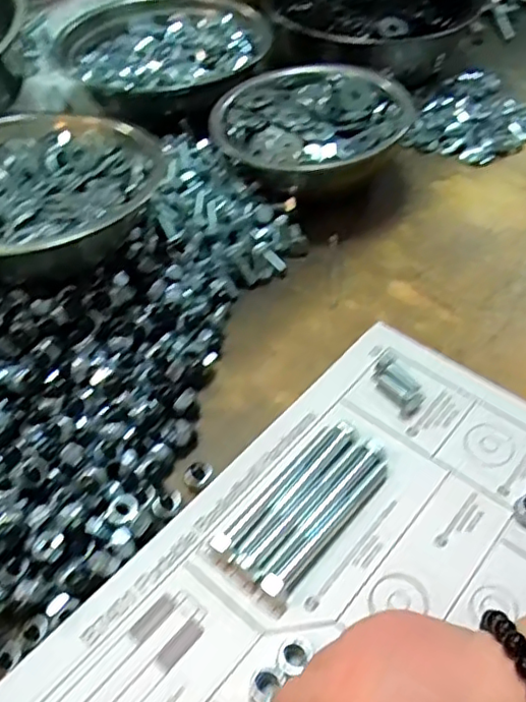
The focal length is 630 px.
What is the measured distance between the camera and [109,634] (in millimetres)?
334

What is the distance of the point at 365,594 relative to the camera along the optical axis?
1.125ft

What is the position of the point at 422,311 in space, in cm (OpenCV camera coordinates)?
(12.6, -3.1, 49.0)

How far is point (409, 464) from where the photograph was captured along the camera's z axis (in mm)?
393

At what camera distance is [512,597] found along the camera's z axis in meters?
0.336

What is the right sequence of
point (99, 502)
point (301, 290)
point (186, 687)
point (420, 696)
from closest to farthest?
point (420, 696) < point (186, 687) < point (99, 502) < point (301, 290)

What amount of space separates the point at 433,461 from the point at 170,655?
0.191 m

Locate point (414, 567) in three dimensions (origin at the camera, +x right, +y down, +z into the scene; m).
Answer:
(0.085, 0.121, 0.349)

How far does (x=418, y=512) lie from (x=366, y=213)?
0.995 feet

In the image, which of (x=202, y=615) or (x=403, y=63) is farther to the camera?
(x=403, y=63)

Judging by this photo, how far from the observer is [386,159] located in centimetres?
61.9

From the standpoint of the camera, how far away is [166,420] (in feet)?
1.405

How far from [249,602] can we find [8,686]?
126 mm

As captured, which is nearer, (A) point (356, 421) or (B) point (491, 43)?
(A) point (356, 421)

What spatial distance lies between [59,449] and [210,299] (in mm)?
160

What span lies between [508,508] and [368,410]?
0.105 meters

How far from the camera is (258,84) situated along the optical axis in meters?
0.618

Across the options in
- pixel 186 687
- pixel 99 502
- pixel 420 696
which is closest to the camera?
pixel 420 696

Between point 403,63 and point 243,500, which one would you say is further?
point 403,63

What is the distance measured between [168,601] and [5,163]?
0.332 m

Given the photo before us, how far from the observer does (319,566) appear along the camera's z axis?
1.160 ft

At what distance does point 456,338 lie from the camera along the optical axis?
47.6 cm

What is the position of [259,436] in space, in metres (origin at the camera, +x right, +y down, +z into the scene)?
(-0.002, 0.057, 0.416)
